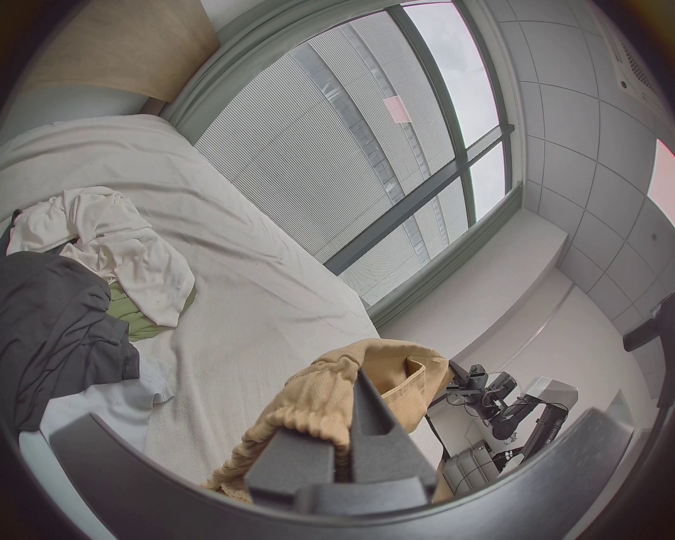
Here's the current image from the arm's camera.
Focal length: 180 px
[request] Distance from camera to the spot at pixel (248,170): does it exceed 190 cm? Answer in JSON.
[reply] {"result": false}
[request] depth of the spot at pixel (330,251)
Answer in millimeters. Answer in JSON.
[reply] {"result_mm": 1541}
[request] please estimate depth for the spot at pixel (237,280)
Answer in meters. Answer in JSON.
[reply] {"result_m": 0.451}
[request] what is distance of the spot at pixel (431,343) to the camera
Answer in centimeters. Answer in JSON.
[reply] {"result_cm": 177.5}
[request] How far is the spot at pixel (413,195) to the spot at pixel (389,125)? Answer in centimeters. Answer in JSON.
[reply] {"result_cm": 61.1}
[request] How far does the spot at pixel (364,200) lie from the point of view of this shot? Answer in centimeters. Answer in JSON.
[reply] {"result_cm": 136.4}
